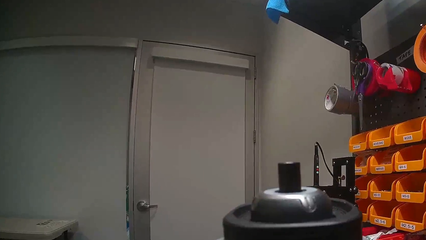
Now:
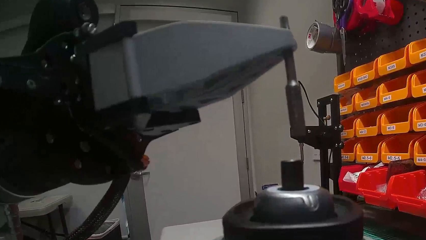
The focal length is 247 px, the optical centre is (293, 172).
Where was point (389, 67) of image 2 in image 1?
[405, 137]
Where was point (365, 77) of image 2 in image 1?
[381, 143]
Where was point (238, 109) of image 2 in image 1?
[249, 150]
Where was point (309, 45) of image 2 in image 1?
[327, 106]
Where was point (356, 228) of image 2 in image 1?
on the gripper
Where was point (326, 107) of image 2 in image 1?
[341, 168]
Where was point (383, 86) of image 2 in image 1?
[399, 154]
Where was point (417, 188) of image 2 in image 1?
out of view
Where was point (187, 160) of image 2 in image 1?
[195, 196]
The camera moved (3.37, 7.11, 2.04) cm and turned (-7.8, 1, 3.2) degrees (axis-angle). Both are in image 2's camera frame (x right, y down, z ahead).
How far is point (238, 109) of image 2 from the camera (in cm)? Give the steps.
In image 1: (249, 150)
Lens distortion: small
Without the rotation = (249, 150) rotated by (7.8, -1, -3.2) degrees = (241, 118)
Shift in y = 118 − 109 = 9 px, too small to triangulate
Depth ≈ 229.8 cm
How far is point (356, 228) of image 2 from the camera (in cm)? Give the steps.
In image 1: it moves with the camera, so can't triangulate
Depth ≈ 9.2 cm
